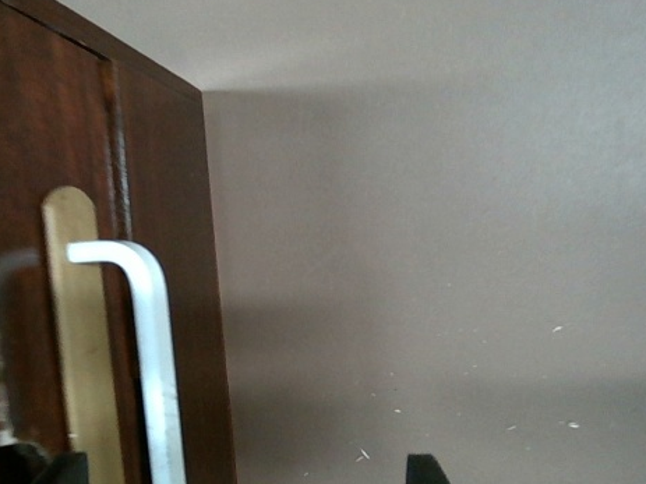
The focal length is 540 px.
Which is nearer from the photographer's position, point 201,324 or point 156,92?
point 156,92

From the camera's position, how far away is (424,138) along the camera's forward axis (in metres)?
0.319

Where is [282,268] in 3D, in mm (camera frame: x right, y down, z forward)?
(-26, 17, 337)

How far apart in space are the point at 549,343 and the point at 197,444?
20.4 centimetres

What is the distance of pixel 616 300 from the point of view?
0.303m

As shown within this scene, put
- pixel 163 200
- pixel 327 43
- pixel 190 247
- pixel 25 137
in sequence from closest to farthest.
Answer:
1. pixel 25 137
2. pixel 163 200
3. pixel 190 247
4. pixel 327 43

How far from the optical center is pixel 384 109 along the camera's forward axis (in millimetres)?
323

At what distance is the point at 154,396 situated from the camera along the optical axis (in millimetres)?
181

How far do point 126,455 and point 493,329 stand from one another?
0.211 meters

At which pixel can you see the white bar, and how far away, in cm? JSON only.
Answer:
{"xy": [159, 396], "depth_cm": 18.1}

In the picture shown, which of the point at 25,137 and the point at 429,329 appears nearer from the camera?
the point at 25,137

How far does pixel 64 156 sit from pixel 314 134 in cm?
16.9

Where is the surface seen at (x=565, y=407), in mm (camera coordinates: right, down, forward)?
(136, 94, 309)

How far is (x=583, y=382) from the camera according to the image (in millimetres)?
307

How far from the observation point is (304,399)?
13.27 inches

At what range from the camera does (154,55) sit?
1.138 feet

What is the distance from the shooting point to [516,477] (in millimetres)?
315

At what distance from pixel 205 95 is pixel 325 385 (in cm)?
19.7
